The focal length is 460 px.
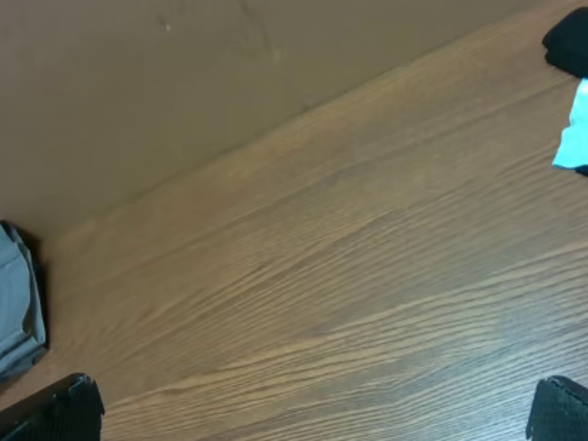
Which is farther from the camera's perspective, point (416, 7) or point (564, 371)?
point (416, 7)

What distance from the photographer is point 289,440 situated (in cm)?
44.4

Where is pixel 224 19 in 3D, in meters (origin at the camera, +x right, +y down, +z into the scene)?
(-0.088, -0.259, 0.604)

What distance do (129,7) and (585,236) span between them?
571 mm

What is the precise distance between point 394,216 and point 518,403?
0.779 feet

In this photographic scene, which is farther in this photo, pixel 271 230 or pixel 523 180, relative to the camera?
pixel 271 230

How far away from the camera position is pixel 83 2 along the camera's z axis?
569mm

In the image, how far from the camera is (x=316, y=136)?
2.238 ft

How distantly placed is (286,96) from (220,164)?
15.5cm

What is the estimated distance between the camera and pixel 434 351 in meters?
0.423

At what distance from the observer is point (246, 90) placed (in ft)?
2.259

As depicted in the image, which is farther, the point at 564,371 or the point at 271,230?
the point at 271,230

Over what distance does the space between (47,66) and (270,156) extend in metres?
0.318

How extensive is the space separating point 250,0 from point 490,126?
33.5cm

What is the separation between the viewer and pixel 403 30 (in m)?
0.640

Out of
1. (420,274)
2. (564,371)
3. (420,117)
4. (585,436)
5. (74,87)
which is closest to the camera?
(585,436)

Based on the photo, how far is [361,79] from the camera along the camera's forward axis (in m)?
0.693

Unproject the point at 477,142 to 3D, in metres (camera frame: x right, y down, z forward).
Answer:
(0.216, -0.092, 0.535)

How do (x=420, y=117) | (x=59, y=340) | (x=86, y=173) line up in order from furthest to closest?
(x=86, y=173) > (x=59, y=340) > (x=420, y=117)

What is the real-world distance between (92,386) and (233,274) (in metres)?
0.513

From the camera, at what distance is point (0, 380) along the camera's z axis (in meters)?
0.695

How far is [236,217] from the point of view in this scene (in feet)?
2.182

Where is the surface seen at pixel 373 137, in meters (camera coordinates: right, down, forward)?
(0.108, -0.112, 0.625)
